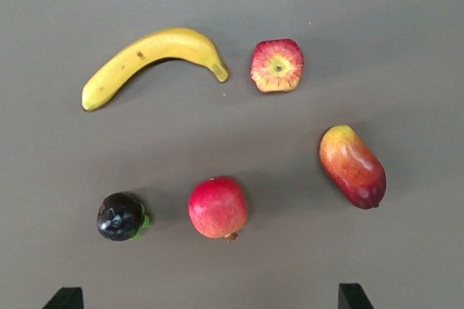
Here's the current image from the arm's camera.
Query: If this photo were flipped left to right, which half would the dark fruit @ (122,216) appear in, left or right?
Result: right
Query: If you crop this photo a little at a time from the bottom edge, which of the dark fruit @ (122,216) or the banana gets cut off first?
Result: the dark fruit
